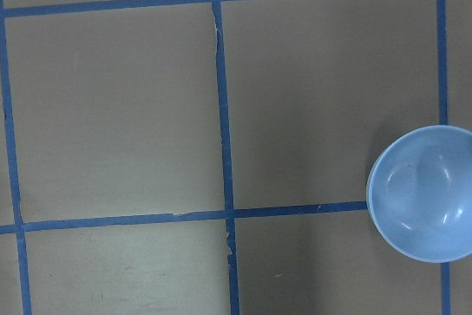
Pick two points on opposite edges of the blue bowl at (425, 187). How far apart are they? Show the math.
Actual span ≈ 13.3 cm
Edges: (425, 127), (425, 260)
Span in the image = 260 - 127 = 133 px
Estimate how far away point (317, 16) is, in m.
0.440
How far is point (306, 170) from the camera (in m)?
0.452
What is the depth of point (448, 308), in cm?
46.0
